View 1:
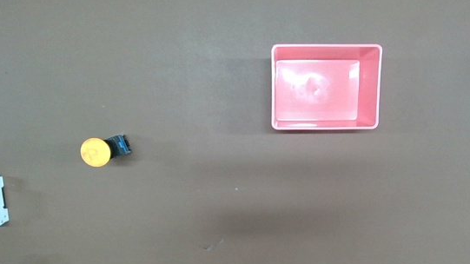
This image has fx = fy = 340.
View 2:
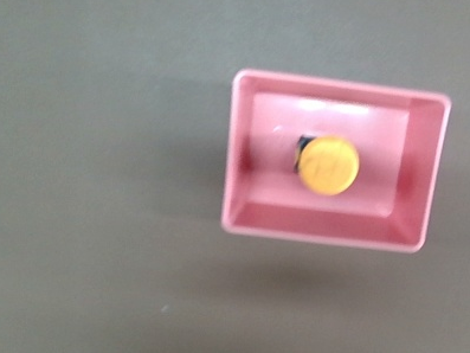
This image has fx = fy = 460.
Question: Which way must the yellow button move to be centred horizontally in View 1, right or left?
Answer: right

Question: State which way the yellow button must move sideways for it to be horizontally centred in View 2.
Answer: left

